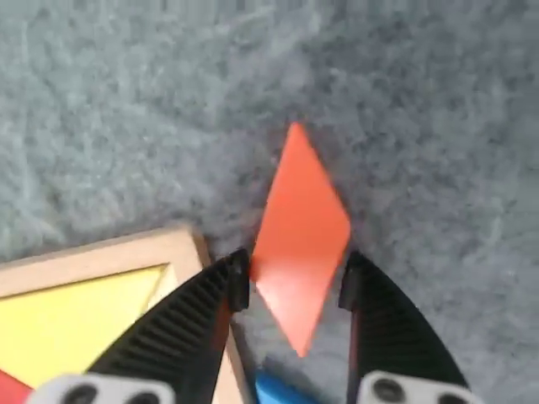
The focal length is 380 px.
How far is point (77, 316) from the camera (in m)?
0.129
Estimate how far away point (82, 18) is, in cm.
11.0
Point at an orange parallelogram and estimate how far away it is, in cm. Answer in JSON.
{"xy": [299, 231], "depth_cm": 11.1}
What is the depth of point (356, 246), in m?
0.117
